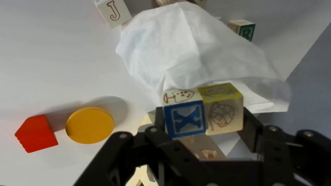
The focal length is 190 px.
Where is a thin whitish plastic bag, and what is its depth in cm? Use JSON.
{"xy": [186, 49], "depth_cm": 15.7}
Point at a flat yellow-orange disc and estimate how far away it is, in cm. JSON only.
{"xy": [89, 126], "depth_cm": 30.1}
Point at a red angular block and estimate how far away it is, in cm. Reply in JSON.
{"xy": [37, 134], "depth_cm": 26.2}
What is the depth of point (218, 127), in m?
0.15
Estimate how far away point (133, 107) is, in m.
0.34
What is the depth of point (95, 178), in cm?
8.3
